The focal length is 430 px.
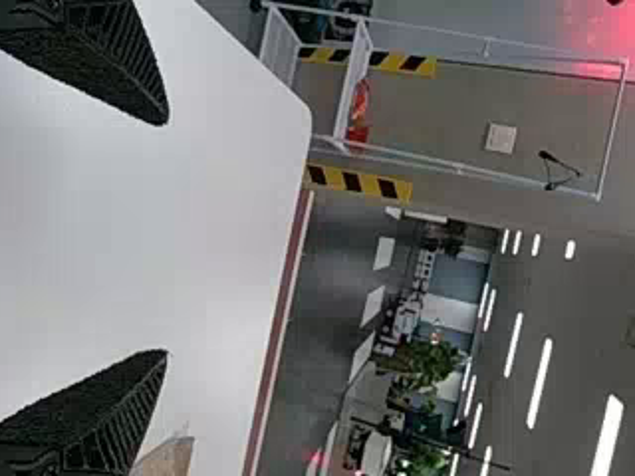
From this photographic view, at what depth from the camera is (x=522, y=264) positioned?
902.9cm

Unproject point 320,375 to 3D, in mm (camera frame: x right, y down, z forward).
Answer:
(42, 1549, 4833)

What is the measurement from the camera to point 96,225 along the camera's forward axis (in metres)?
0.29

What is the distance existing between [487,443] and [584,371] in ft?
16.45

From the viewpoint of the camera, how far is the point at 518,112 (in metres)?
1.97

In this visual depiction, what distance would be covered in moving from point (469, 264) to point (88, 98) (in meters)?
14.97

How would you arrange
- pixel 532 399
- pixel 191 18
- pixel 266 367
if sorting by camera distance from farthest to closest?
pixel 532 399 → pixel 266 367 → pixel 191 18

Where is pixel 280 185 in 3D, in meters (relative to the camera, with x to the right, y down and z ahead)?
(-0.046, -0.068, 0.560)

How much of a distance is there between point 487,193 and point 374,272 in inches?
197.01

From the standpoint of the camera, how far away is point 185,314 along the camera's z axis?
0.41 metres

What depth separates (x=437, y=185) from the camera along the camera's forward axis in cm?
206.8

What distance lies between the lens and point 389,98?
2161mm

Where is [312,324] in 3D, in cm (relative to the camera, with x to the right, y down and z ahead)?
(-3.9, 80.5, 402.5)

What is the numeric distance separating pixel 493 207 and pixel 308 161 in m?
0.95

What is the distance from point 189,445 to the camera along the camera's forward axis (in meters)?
0.45

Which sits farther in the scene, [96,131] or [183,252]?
[183,252]

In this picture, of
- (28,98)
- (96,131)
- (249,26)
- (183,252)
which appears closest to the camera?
(28,98)

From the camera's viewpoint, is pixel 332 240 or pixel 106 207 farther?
pixel 332 240

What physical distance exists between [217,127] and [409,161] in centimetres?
182.0

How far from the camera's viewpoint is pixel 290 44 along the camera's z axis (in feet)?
7.08

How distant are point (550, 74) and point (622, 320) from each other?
2.94 metres

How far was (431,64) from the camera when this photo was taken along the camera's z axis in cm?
210.1
